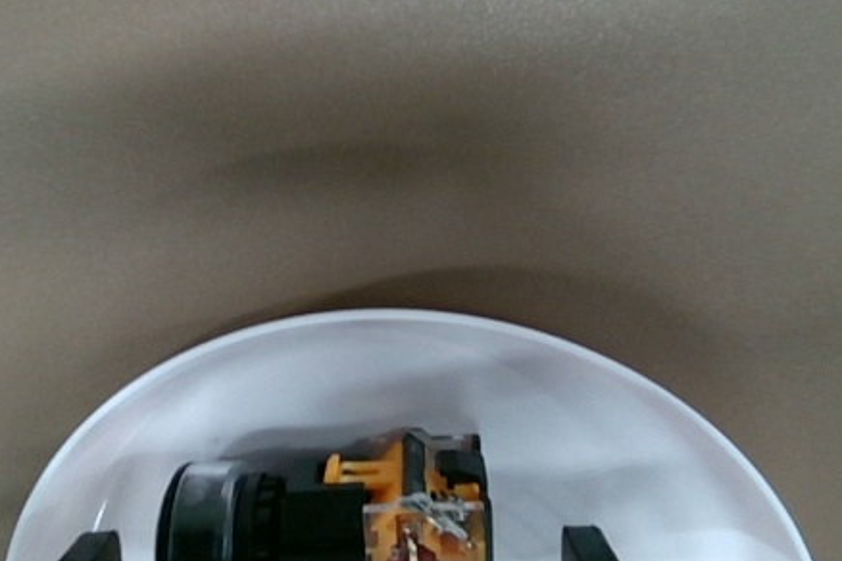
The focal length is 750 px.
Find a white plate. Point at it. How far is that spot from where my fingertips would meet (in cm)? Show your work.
Where the fingertips would meet: pixel (341, 540), depth ≈ 16.4 cm
White plate: pixel (589, 444), depth ≈ 16.1 cm
Ahead = object depth - fingertip depth = 16.1 - 16.4 = -0.3 cm
Right of the fingertips ≈ 5.4 cm
Down from the fingertips ≈ -2.2 cm
Distance = √(ahead² + right² + down²) = √((-0.3)² + 5.4² + (-2.2)²) = 5.8 cm
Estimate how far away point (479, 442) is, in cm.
16.3
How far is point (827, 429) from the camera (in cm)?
16.4
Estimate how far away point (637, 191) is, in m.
0.152
